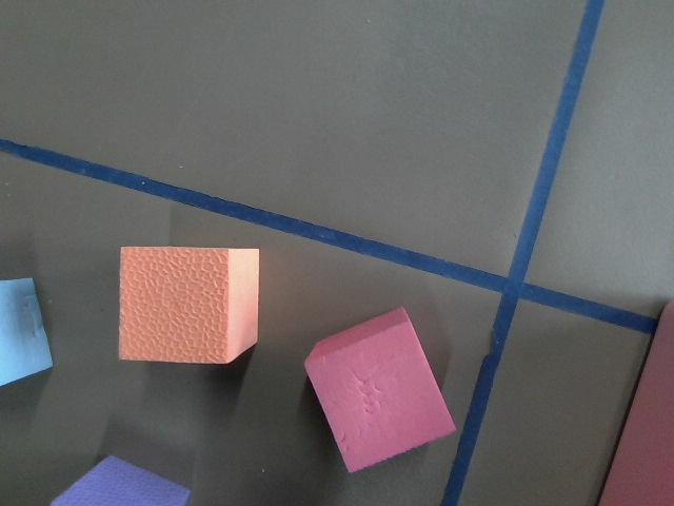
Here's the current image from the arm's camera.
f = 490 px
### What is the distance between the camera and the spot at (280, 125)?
Close to 30.8 cm.

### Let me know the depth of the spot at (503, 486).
Approximately 30.1 cm.

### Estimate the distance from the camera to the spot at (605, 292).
Maybe 29.3 cm.

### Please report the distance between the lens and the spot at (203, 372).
About 31.6 cm.

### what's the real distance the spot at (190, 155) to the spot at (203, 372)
About 14.1 cm.

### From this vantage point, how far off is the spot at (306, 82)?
30.6 cm from the camera.

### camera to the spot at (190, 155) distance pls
Looks like 31.4 cm.

